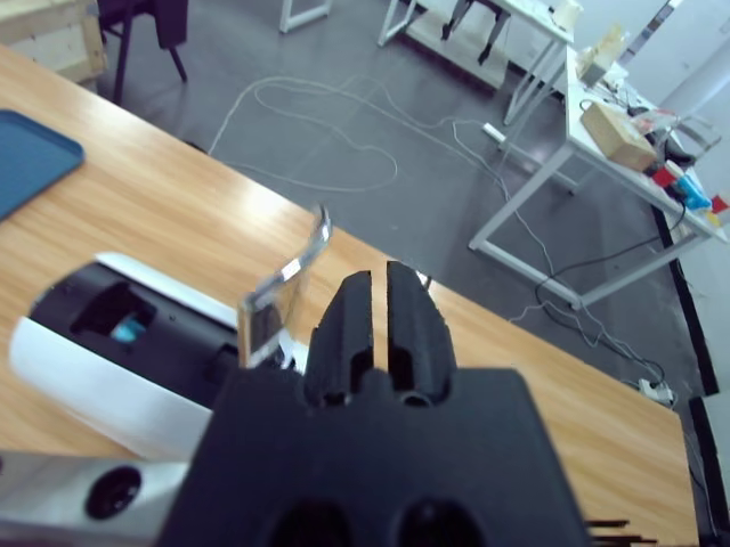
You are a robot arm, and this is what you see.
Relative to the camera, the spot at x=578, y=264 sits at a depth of 2219 millimeters.
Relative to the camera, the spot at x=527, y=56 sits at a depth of 3572 millimeters.
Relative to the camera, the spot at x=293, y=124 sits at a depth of 1906 millimeters.
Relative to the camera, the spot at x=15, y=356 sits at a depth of 190 millimeters.
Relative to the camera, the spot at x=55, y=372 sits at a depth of 190 millimeters.
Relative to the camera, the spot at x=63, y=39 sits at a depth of 901 millimeters.
